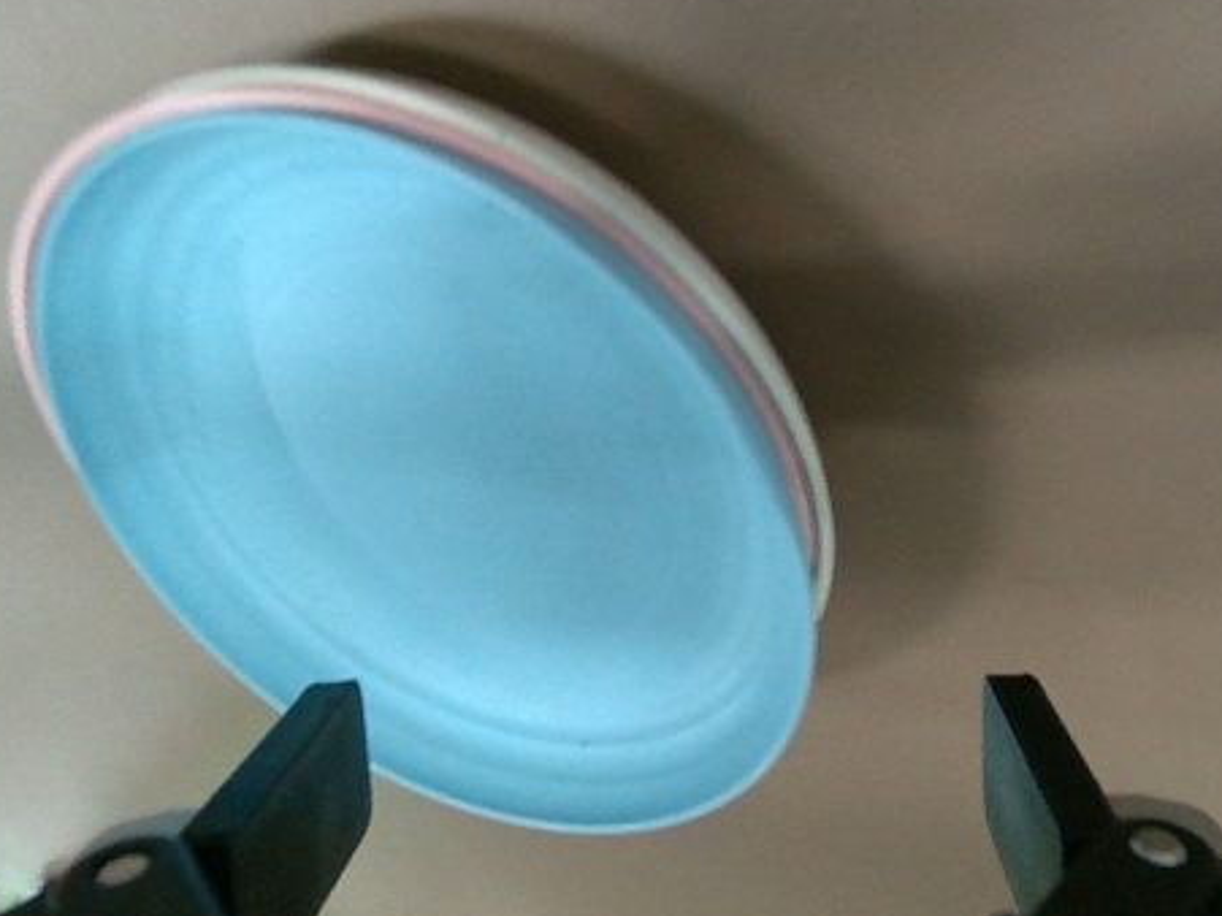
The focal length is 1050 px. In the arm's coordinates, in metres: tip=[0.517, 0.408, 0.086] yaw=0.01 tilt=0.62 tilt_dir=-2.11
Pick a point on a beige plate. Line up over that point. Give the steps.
Beige plate: at (787, 402)
Spot straight below the gripper: (771, 494)
Offset right in the image ≈ 0.000 m
Offset up in the image ≈ 0.015 m
Image right, in the arm's axes = (cos(yaw), sin(yaw)) = (cos(0.01), sin(0.01)) = (1.000, 0.010)
Image up, in the arm's axes = (-sin(yaw), cos(yaw)) = (-0.010, 1.000)
Move = offset right × image right + offset up × image up = 0.000 × (1.000, 0.010) + 0.015 × (-0.010, 1.000) = (0.000, 0.015) m
Goal = tip + move = (0.517, 0.408) + (0.000, 0.015) = (0.517, 0.423) m
Distance to move = √(0.000² + 0.015²) = 0.015 m
Lined up before the move (within 0.02 m)? 0.015 < 0.02, so yes
